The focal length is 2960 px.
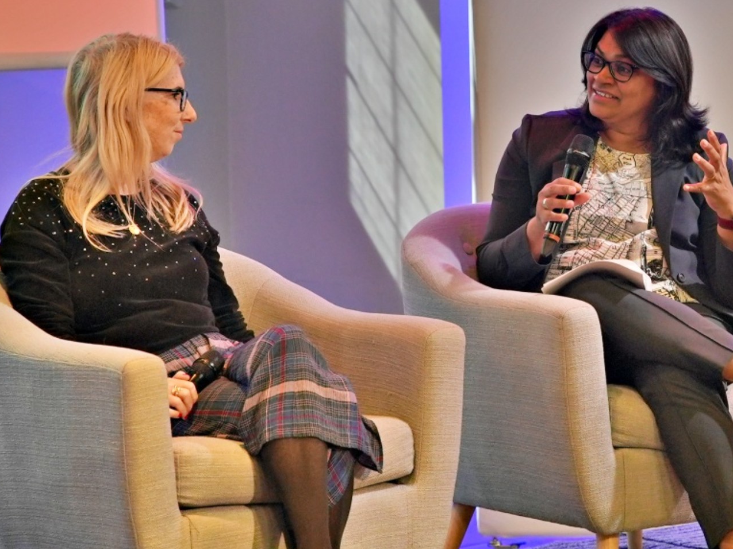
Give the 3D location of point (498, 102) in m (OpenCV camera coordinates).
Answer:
(0.37, -0.48, 8.25)

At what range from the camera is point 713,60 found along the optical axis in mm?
8932

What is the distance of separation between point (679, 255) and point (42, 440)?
1992mm

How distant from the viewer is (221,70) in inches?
326

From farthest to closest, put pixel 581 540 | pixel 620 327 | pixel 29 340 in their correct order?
pixel 581 540 > pixel 620 327 > pixel 29 340

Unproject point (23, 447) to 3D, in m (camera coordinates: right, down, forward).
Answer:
(-0.62, 0.31, 5.36)

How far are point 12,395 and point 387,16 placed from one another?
358 centimetres

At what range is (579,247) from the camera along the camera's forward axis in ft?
22.3

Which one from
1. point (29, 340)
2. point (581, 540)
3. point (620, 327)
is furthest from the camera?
point (581, 540)

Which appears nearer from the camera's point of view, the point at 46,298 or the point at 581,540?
the point at 46,298

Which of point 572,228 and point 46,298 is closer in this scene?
point 46,298

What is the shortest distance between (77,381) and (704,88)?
4204 mm

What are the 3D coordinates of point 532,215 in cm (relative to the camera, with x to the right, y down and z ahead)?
(39, -14, 693)

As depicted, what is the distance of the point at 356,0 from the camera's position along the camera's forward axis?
8633 millimetres

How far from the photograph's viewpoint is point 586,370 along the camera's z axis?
608cm

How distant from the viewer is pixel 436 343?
5.74 meters

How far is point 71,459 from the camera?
16.9ft

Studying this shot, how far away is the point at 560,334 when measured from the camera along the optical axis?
6.08m

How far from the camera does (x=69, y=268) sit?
5646 mm

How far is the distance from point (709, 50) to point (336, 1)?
3.85 ft

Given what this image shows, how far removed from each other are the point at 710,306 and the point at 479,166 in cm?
171

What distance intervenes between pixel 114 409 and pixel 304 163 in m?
3.65

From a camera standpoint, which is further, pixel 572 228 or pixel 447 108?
pixel 447 108
